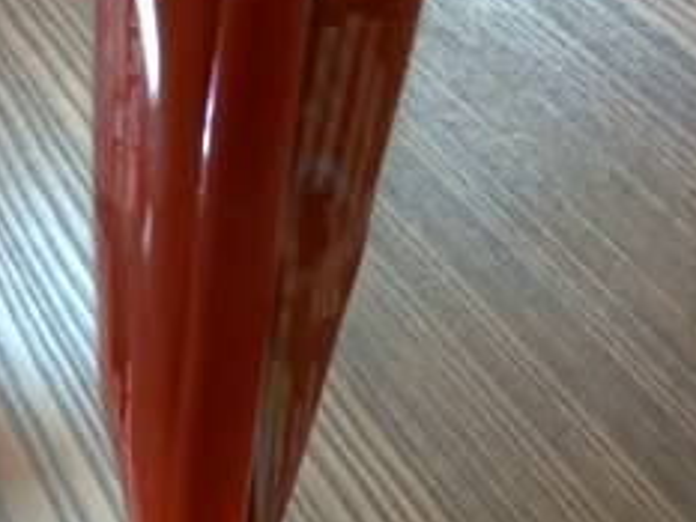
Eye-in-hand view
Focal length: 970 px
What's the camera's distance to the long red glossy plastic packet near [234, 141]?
7.1 cm
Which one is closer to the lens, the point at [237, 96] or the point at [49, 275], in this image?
The point at [237, 96]
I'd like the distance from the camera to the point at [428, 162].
27.8 cm
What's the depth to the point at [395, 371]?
27.6 cm
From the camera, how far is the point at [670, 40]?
25.3 cm
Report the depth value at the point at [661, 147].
25.2 cm
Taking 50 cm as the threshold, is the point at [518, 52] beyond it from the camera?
No
